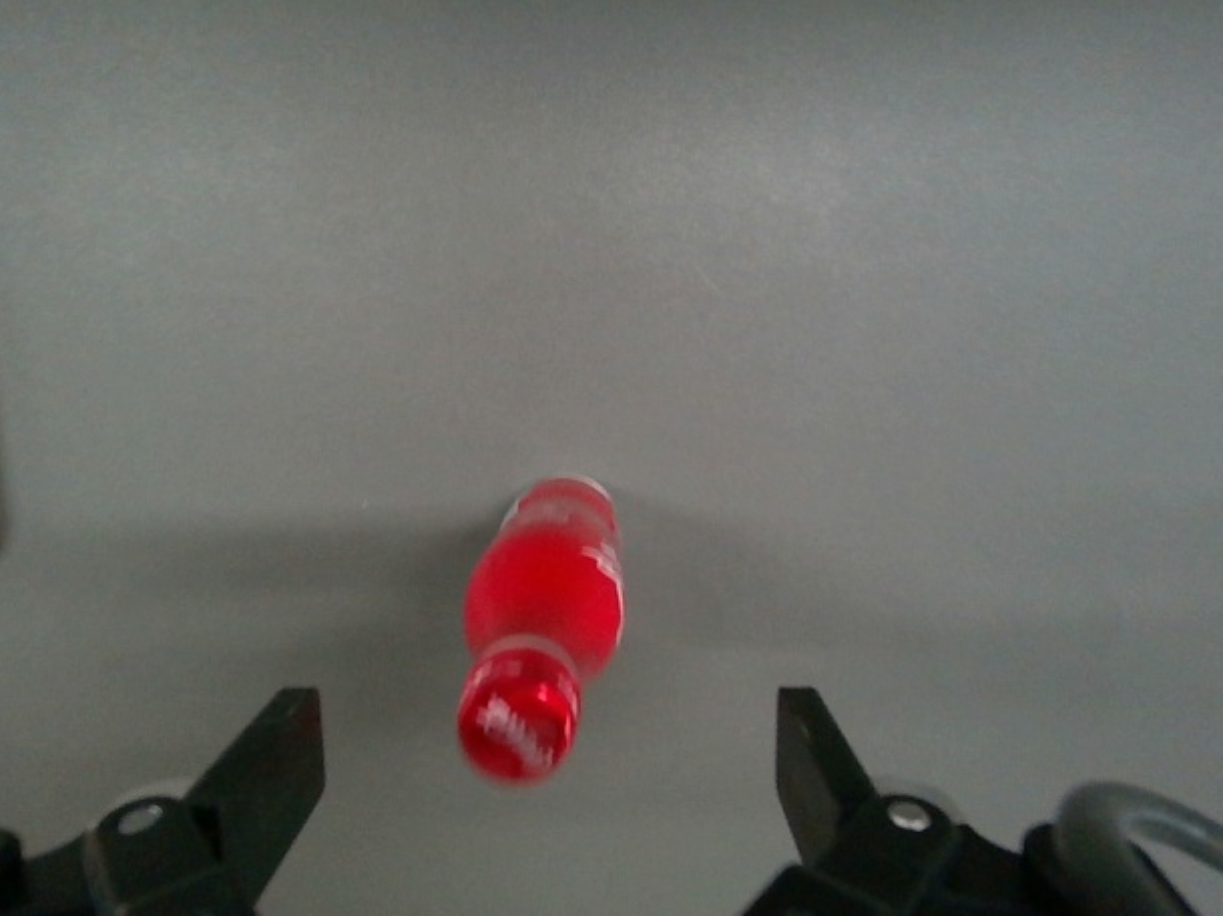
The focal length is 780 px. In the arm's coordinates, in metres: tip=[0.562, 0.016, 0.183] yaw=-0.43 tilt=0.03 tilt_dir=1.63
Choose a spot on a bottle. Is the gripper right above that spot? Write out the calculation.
Bottle: at (543, 603)
Spot straight below the gripper: (543, 685)
Offset right in the image ~ -0.003 m
Offset up in the image ~ 0.003 m
Image right, in the arm's axes = (cos(yaw), sin(yaw)) = (cos(-0.43), sin(-0.43)) = (0.909, -0.417)
Image up, in the arm's axes = (-sin(yaw), cos(yaw)) = (0.417, 0.909)
Move = offset right * image right + offset up * image up = -0.003 * (0.909, -0.417) + 0.003 * (0.417, 0.909) = (-0.001, 0.004) m
Target = tip + move = (0.562, 0.016) + (-0.001, 0.004) = (0.561, 0.020) m
Length of the move = sqrt((-0.001)**2 + 0.004**2) = 0.004 m
Lined up (within 0.02 m)? 0.004 < 0.02, so yes
